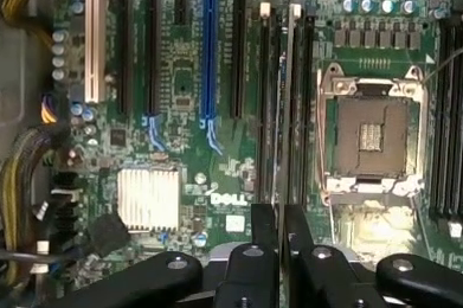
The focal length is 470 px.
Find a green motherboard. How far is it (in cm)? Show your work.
Pixel: (172, 162)
Endpoints: (55, 95), (436, 90)
Apparent size = sqrt((436 - 55)^2 + (95 - 90)^2) = 381 px
Physical size ≈ 26.8 cm
Distance from the camera = focal length * physical size / apparent size = 470 * 26.8 / 381 = 33.1 cm
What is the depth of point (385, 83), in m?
0.326
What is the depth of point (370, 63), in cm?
32.8
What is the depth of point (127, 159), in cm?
34.4
